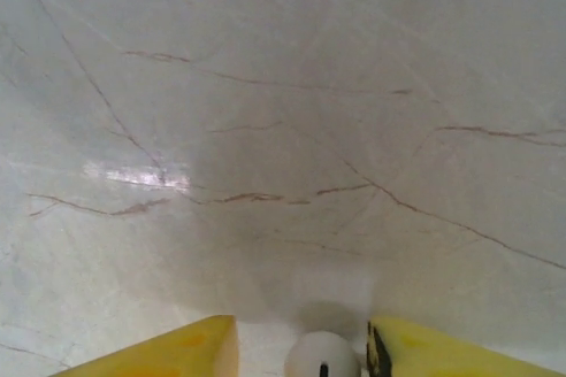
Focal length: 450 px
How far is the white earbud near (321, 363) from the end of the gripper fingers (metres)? 0.007 metres from the fingertips.
